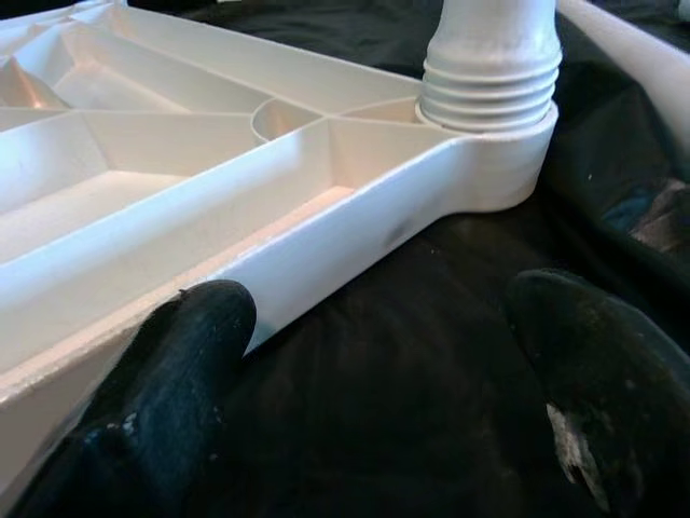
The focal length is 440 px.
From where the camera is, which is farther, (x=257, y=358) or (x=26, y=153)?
(x=26, y=153)

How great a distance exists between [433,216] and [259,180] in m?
0.068

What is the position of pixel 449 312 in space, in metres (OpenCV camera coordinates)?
(0.032, 0.018, 0.138)

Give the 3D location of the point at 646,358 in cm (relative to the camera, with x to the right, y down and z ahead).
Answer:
(4.4, 1.5, 6.4)

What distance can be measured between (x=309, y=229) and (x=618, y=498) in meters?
0.088

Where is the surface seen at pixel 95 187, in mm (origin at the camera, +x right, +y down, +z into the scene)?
(-121, -32, 208)

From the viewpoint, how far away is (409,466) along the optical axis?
0.104m

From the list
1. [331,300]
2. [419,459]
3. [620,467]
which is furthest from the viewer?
[331,300]

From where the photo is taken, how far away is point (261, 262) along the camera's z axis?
0.377 ft

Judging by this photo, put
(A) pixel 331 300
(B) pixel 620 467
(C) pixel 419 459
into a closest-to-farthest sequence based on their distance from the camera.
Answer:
(B) pixel 620 467 → (C) pixel 419 459 → (A) pixel 331 300

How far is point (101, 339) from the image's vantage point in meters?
0.094

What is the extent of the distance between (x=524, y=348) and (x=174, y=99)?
0.255m

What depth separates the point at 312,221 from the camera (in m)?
0.121

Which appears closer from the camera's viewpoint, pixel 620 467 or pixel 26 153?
pixel 620 467

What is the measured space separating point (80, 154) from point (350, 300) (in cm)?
16.0

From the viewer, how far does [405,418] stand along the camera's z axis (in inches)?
4.44

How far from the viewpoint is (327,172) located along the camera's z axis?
18.5 centimetres

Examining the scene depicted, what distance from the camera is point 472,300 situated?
0.462 feet

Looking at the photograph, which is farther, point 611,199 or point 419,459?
point 611,199

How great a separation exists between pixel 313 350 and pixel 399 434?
37 millimetres

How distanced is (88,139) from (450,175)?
0.175 m

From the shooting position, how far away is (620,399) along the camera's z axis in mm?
66

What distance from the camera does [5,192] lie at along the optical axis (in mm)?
194
